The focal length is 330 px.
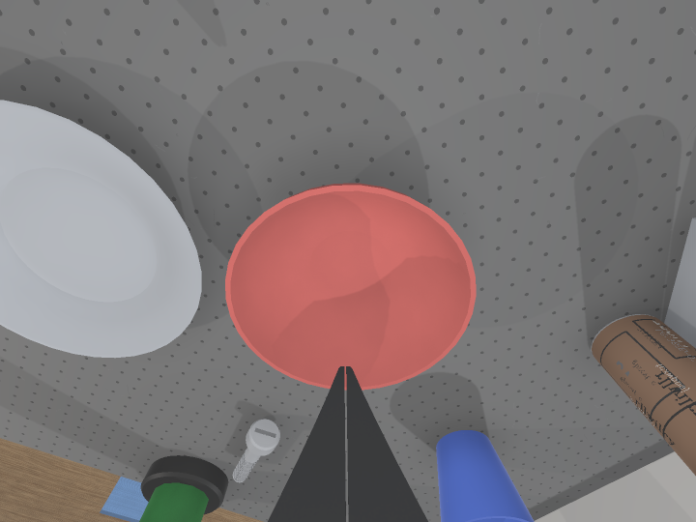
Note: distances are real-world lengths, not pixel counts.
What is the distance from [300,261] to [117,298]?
14.6 centimetres

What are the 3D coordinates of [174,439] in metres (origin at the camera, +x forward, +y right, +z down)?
(0.343, -0.182, 0.187)

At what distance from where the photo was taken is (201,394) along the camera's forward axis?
0.31 metres

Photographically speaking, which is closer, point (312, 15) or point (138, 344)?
point (312, 15)

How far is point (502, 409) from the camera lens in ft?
1.02

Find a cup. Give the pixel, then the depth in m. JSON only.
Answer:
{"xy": [476, 481], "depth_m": 0.279}

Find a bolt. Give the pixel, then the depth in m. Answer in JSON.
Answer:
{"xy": [258, 445], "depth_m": 0.298}

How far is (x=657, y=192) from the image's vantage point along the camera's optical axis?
206 mm

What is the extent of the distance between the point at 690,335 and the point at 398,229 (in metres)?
0.23

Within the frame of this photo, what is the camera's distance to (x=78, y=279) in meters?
0.24

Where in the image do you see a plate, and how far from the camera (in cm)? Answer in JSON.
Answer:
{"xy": [88, 243], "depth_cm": 22.7}

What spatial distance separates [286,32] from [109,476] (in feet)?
9.34

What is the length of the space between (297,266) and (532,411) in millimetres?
265

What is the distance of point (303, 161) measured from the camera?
201mm

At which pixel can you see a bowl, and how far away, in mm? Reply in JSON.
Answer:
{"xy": [350, 285], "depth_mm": 240}

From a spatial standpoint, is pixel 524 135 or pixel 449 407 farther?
pixel 449 407

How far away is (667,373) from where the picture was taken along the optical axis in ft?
0.68

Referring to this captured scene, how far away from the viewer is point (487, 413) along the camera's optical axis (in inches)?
12.35

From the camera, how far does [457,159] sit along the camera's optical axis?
0.20 meters

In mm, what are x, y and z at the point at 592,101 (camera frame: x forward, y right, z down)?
(182, 136, -88)

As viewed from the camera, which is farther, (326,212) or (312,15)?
(326,212)
